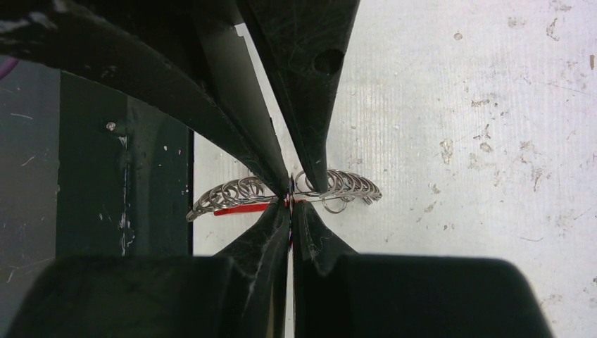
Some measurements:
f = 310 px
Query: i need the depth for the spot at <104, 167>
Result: 29.1 centimetres
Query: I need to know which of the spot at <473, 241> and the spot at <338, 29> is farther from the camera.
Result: The spot at <473, 241>
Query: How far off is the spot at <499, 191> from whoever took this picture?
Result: 25.6 centimetres
